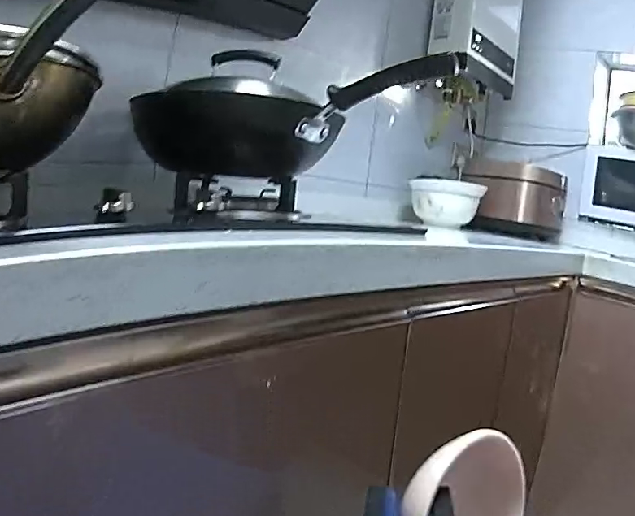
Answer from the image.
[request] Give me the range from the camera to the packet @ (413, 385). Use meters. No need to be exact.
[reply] I can't find the packet in this picture.
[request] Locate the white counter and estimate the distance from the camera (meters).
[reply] (173, 286), 0.3 m
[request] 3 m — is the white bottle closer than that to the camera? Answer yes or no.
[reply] I'd need a view that shows the white bottle, and this one doesn't.
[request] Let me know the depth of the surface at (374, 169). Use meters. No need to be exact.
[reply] 1.3 m.
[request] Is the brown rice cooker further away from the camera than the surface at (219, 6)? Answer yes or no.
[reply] Yes.
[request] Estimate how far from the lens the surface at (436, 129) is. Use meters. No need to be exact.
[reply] 1.5 m.
